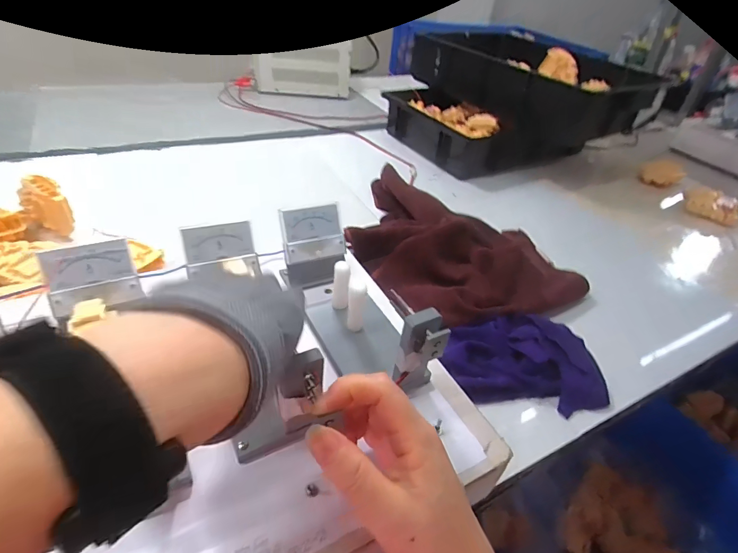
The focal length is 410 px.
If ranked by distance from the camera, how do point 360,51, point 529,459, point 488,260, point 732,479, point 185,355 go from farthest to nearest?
1. point 360,51
2. point 732,479
3. point 488,260
4. point 529,459
5. point 185,355

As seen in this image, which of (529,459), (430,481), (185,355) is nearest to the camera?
(185,355)

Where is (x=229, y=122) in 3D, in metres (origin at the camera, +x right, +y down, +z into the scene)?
(-0.324, -0.357, 0.943)

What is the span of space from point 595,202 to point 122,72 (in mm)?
1598

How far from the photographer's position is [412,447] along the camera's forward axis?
23.0 cm

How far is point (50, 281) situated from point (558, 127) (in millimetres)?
865

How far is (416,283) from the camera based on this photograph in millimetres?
537

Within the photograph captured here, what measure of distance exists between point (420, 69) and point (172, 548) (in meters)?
1.044

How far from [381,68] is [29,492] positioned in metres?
1.294

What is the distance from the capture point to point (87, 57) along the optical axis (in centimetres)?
128.5

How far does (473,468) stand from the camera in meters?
0.306

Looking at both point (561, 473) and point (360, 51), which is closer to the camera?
point (561, 473)

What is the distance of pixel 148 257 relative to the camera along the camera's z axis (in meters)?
0.499

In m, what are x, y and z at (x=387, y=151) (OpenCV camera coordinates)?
(0.040, -0.276, 0.896)

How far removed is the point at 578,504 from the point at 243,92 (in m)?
1.266

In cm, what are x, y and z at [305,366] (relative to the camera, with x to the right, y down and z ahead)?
(-4.1, 5.7, 26.0)

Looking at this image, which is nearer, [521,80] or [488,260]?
[488,260]

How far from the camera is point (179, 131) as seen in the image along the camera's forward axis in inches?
34.64

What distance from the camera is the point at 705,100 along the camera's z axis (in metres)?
1.525

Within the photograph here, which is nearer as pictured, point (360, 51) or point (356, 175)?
point (356, 175)

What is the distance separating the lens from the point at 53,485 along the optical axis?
0.327 feet

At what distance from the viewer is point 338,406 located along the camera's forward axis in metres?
0.232

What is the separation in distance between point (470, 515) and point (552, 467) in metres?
0.755
